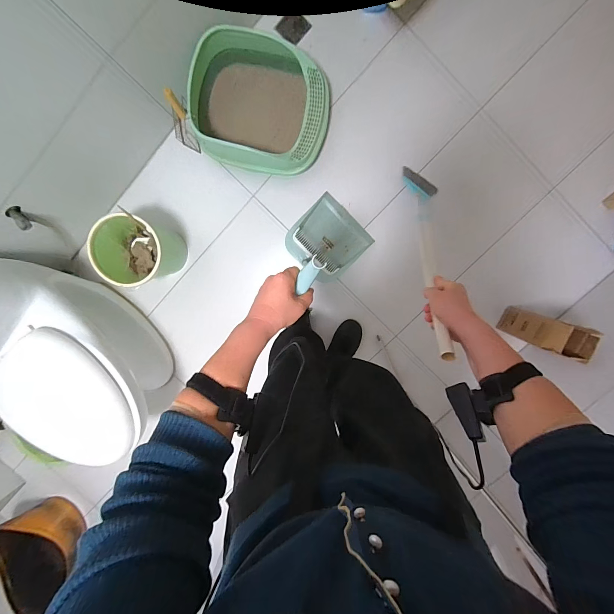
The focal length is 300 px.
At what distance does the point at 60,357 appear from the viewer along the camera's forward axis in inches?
34.66

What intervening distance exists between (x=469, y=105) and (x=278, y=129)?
696 mm

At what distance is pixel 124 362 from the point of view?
100.5 centimetres

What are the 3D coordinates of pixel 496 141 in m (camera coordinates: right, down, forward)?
(0.705, -0.616, 1.108)

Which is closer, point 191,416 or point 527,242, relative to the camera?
point 191,416

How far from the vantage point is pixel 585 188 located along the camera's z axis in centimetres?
114.2

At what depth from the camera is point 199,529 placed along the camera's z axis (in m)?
0.25

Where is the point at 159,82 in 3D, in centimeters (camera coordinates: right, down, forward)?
(-46.9, -71.3, 94.7)

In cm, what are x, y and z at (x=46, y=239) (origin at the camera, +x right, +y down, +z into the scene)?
(-92.1, -23.7, 105.4)

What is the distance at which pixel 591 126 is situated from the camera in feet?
3.59

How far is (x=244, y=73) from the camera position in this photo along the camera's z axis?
1.06 m

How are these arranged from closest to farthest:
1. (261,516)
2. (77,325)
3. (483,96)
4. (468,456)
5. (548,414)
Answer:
1. (548,414)
2. (261,516)
3. (468,456)
4. (77,325)
5. (483,96)

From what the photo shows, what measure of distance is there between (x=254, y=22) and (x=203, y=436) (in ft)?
4.50

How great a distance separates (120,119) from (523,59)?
145.7 centimetres

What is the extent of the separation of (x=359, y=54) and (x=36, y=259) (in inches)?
54.63

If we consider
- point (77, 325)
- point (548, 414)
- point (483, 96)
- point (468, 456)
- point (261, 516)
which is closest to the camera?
point (548, 414)

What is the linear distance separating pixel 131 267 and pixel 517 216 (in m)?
1.49

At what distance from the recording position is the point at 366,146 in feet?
3.72

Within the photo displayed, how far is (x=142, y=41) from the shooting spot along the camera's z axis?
33.72 inches

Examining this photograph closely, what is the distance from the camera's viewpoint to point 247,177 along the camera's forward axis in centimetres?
115.0

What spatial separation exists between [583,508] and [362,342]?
0.99m

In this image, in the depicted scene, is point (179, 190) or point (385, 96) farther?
point (179, 190)
